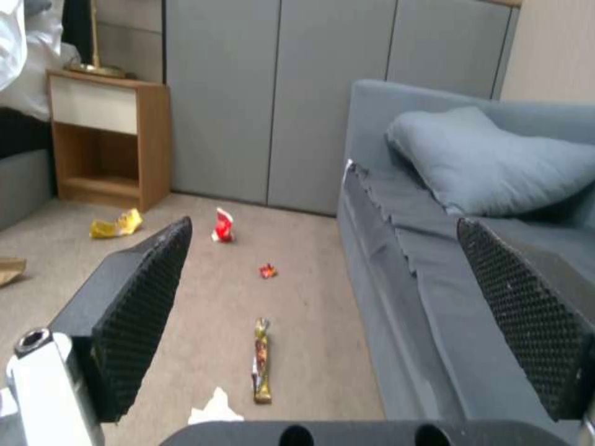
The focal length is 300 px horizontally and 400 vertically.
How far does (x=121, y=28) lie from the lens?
1.454 metres

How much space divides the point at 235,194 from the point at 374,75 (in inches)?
34.39

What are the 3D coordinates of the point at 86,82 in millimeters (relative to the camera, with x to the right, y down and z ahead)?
(-885, -440, 1242)

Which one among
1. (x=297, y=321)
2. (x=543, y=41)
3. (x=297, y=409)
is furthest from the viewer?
(x=543, y=41)

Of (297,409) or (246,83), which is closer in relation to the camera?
(297,409)

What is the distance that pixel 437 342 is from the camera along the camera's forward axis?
1.282ft

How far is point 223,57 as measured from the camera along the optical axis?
1505 mm

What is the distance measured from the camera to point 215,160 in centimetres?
164.1

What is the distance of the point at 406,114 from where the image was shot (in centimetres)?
130.0

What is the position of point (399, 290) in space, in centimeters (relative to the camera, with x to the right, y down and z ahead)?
(18.0, 9.1, 54.3)

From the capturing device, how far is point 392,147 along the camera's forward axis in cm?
144.0

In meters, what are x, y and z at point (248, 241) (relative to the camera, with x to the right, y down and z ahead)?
(-0.223, 0.060, 1.320)

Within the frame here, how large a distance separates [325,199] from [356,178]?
60.2 centimetres

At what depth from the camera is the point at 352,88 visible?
146.6 centimetres

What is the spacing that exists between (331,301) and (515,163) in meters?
0.646

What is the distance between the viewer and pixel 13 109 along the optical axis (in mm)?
1116

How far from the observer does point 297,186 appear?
1.680m

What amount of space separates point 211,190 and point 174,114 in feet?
1.154

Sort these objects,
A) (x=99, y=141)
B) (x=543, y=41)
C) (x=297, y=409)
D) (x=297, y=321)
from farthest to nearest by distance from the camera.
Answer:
(x=99, y=141), (x=543, y=41), (x=297, y=321), (x=297, y=409)

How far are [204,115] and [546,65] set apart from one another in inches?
61.67

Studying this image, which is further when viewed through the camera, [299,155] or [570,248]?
[299,155]

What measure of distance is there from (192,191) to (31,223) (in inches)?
27.53
